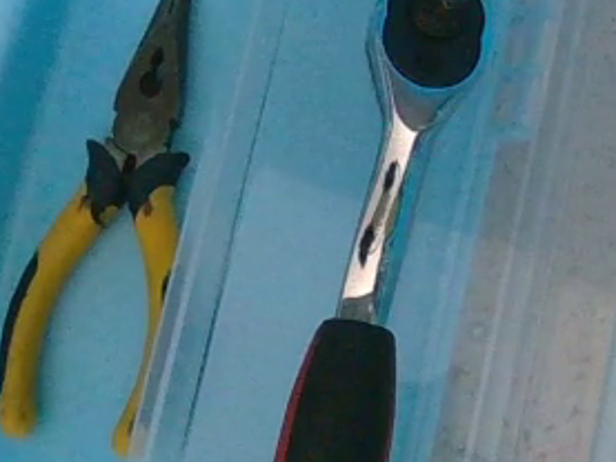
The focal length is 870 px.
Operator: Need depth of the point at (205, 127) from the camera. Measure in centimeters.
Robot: ~28.9 centimetres
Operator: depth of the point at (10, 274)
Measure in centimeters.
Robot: ~28.4 centimetres
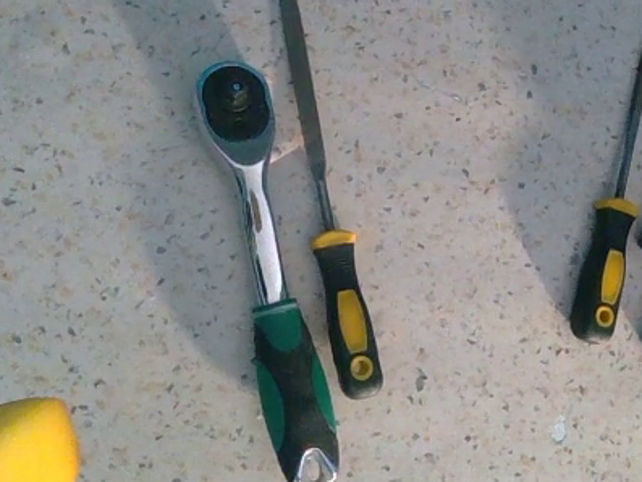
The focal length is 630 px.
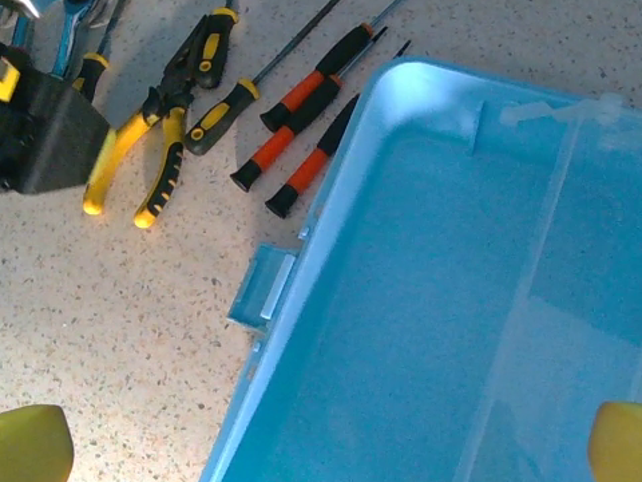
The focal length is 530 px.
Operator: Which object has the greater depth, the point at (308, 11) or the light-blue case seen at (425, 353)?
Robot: the point at (308, 11)
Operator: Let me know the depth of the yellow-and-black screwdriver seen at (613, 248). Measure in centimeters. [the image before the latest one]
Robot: ~25.0 centimetres
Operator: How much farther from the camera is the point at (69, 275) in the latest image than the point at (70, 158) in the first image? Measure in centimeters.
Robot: 5.3 centimetres
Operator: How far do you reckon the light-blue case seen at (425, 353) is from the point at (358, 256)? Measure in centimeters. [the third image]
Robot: ~6.7 centimetres
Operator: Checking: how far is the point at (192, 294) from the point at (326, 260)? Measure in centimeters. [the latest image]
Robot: ~9.0 centimetres
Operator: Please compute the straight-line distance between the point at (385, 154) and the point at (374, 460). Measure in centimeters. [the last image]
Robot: ~17.5 centimetres
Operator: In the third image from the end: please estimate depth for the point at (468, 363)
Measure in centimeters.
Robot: ~26.8 centimetres
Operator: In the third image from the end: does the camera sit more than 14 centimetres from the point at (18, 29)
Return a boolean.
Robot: true
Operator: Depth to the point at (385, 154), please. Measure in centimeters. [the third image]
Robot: ~32.1 centimetres
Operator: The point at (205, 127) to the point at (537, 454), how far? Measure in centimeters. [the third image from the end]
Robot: ~14.8 centimetres
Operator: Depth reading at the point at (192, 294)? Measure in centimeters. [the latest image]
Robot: ~32.6 centimetres
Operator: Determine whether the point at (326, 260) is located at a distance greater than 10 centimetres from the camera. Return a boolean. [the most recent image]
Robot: true
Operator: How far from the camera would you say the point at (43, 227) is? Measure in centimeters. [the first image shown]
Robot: ~28.7 centimetres
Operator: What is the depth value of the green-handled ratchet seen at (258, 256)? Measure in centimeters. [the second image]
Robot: ~22.8 centimetres
